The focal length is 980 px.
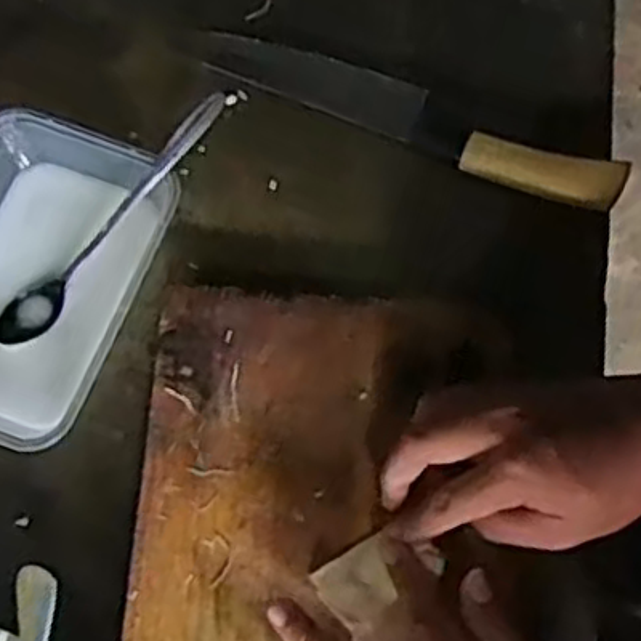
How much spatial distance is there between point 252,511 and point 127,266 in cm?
15.6

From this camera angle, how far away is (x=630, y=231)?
1.401m

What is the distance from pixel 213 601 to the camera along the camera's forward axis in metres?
0.481

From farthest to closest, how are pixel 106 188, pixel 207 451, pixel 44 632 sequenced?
pixel 106 188 > pixel 207 451 > pixel 44 632

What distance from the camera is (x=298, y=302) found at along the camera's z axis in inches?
20.84

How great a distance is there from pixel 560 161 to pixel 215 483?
10.16 inches

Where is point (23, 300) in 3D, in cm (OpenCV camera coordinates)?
(-16.3, -1.1, 54.7)

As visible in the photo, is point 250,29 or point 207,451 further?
point 250,29

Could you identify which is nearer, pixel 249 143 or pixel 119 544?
pixel 119 544

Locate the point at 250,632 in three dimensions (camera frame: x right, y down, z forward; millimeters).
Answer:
(-34, 154, 477)

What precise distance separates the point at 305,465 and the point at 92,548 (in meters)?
0.121

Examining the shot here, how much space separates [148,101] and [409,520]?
0.297 m

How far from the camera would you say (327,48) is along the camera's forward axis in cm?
60.0

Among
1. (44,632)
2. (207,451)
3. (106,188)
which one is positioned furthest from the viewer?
(106,188)

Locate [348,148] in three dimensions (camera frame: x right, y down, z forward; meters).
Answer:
(0.017, -0.100, 0.571)

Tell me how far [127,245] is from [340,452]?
168 mm

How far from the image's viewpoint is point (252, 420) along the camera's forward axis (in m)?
0.508

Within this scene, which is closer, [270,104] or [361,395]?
[361,395]

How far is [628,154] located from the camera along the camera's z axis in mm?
1436

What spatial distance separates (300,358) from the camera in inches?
20.36

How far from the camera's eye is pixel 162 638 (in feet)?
1.563

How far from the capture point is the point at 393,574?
46.7cm

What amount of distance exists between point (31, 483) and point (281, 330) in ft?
0.514
